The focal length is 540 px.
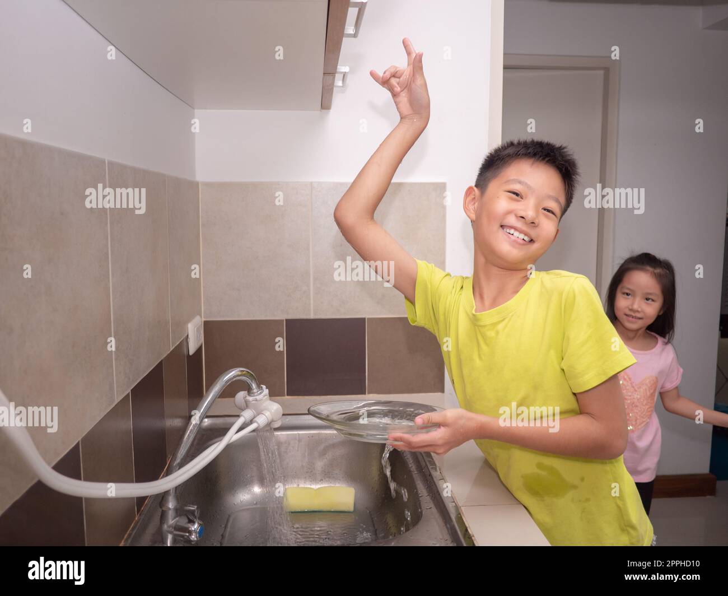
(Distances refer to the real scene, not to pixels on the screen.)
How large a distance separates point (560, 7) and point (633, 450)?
69.1 inches

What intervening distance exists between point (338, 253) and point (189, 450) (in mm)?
564

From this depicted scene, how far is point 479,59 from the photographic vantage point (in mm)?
1294

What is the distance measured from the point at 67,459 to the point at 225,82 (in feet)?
2.45

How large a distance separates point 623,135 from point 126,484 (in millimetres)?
2378

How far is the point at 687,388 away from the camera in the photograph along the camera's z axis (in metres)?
2.49

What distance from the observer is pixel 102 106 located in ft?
2.38

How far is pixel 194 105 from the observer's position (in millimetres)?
1235

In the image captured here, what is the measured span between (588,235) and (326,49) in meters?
1.84

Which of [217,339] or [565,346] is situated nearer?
[565,346]

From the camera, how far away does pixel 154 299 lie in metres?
0.93

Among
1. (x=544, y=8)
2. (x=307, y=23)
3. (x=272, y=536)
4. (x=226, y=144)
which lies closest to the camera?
(x=307, y=23)

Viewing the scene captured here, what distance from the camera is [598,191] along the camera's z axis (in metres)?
2.32

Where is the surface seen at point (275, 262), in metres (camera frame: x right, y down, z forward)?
(-0.22, -0.09, 1.33)

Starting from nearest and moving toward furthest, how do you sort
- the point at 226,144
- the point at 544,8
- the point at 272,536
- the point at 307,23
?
the point at 307,23, the point at 272,536, the point at 226,144, the point at 544,8

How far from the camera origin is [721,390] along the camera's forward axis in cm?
280

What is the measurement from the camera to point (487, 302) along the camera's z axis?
0.95 meters

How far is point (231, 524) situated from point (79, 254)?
644mm

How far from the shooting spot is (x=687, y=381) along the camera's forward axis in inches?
97.8

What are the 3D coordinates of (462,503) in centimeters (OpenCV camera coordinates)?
(16, 33, 85)

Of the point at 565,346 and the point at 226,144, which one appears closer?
the point at 565,346

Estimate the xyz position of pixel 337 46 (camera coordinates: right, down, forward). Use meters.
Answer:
(-0.04, -0.38, 0.81)

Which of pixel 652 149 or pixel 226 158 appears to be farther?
pixel 652 149
